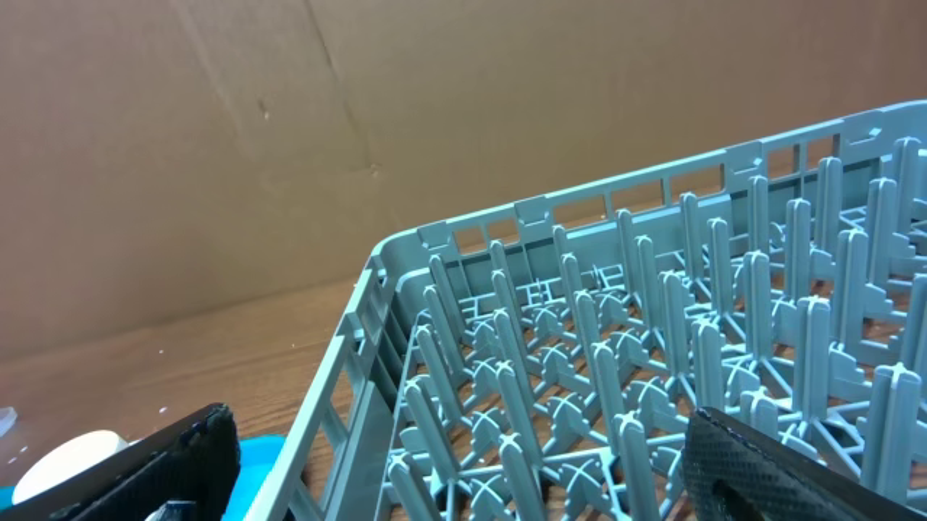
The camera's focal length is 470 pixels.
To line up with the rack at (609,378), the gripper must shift right.
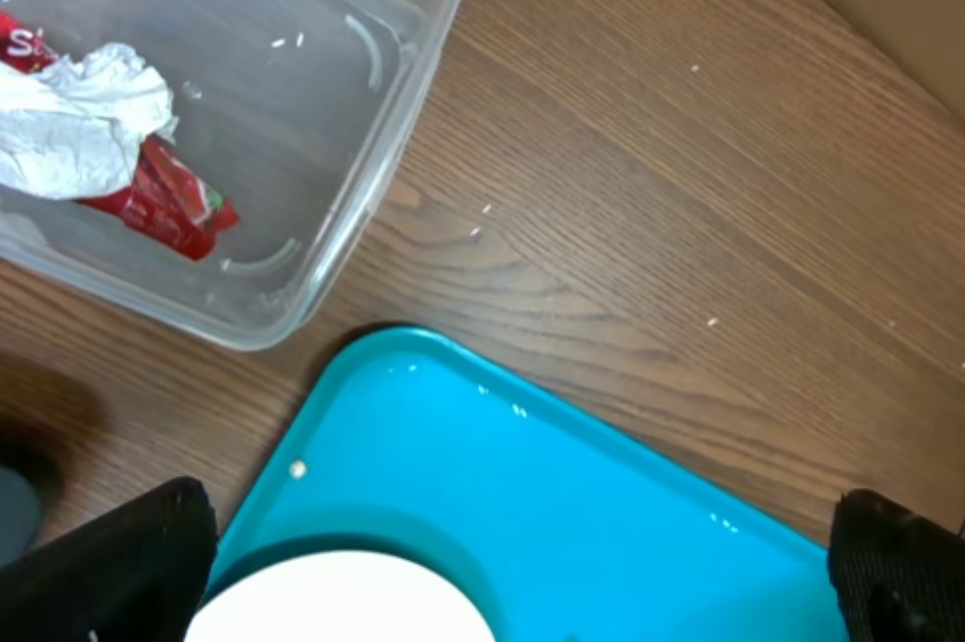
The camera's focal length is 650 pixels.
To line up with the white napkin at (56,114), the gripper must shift left.
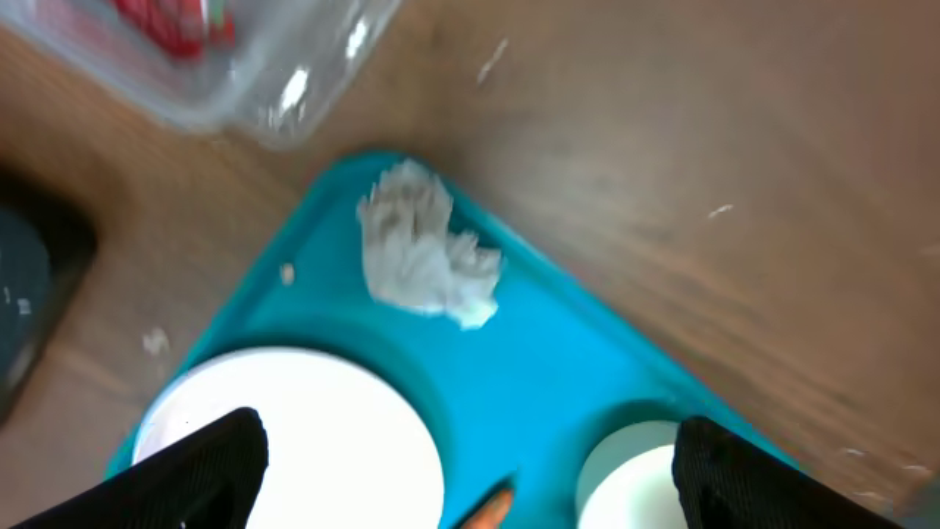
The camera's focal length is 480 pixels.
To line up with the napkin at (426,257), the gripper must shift left.
